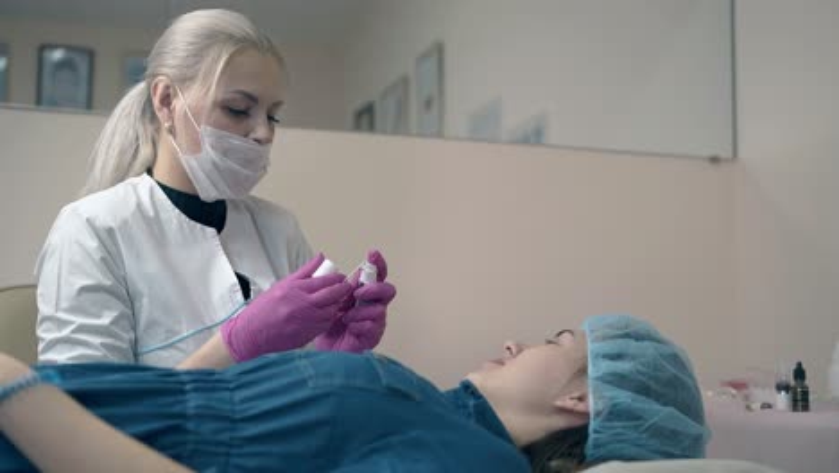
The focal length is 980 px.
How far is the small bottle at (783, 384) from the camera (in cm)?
183.7
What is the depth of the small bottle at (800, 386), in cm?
180.2
